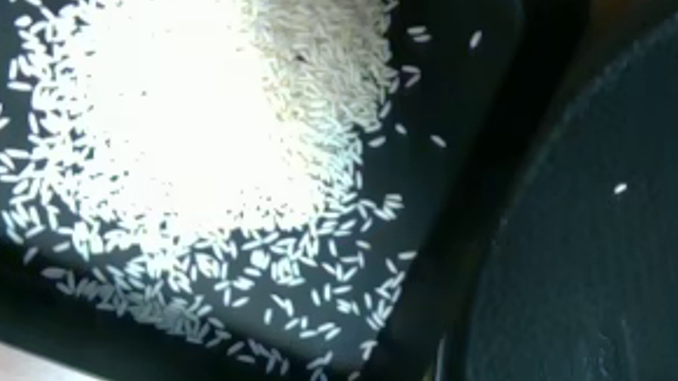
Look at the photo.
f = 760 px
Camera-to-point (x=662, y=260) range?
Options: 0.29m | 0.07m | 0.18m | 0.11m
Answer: 0.29m
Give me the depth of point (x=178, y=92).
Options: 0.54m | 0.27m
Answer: 0.27m
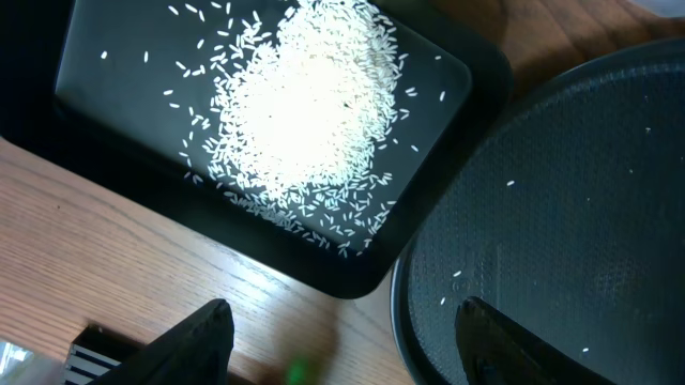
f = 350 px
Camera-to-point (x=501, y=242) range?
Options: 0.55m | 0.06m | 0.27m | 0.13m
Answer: 0.27m
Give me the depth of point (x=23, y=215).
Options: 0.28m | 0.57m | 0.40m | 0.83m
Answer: 0.28m
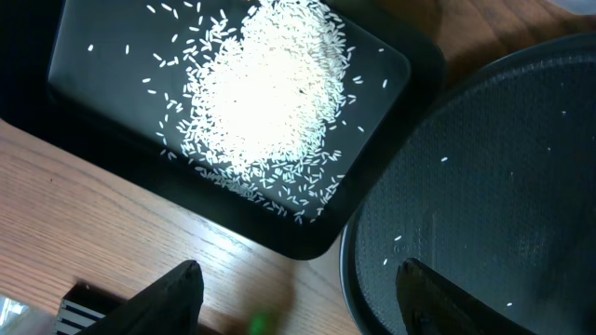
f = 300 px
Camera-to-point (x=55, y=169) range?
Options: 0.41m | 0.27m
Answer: 0.27m
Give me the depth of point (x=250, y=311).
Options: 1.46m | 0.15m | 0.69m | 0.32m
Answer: 0.32m
